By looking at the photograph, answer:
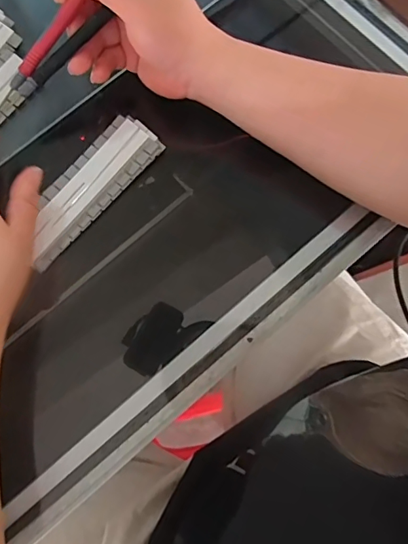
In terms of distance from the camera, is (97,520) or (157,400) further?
(97,520)

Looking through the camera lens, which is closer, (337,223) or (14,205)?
(14,205)

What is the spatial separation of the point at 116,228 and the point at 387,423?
2.825 feet

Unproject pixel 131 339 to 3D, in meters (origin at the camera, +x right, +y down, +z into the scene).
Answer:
(-0.106, 0.095, 0.667)

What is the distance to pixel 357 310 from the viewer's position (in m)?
0.544

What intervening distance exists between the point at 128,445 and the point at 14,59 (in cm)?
29.6

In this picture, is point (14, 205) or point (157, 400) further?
point (157, 400)

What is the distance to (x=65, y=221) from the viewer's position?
32.5 cm

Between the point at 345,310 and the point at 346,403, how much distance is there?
25.9 cm

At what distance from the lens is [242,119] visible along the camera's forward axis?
0.328m

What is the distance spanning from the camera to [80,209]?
0.330 metres

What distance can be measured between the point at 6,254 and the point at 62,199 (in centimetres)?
7.1

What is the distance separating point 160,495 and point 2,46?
433 mm

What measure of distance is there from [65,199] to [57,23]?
11.8 centimetres

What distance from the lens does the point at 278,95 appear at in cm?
30.7

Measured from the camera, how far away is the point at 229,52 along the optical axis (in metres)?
0.305

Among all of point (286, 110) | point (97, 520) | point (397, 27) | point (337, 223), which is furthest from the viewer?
point (97, 520)

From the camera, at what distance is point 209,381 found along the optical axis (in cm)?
32.8

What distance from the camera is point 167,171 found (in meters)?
1.026

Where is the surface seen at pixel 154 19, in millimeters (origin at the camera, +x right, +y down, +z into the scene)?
(-32, -157, 287)

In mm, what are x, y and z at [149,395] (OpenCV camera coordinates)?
(-38, 83, 321)

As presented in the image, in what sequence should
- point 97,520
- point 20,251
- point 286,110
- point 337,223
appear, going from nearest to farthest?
point 20,251 < point 286,110 < point 337,223 < point 97,520

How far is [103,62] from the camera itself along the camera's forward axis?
0.318 m
